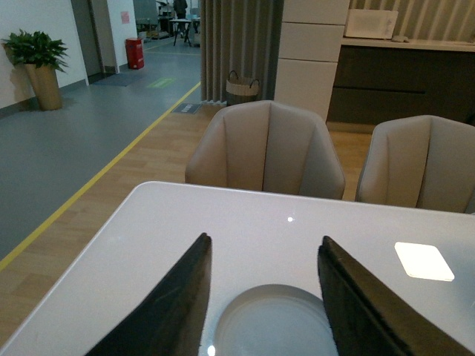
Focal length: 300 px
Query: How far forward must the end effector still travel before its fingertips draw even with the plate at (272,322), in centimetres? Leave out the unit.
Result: 20.6
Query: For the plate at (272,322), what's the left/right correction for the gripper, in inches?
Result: right by 1.8
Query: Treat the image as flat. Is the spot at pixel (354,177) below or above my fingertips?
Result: above
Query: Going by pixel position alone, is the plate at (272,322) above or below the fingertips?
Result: below
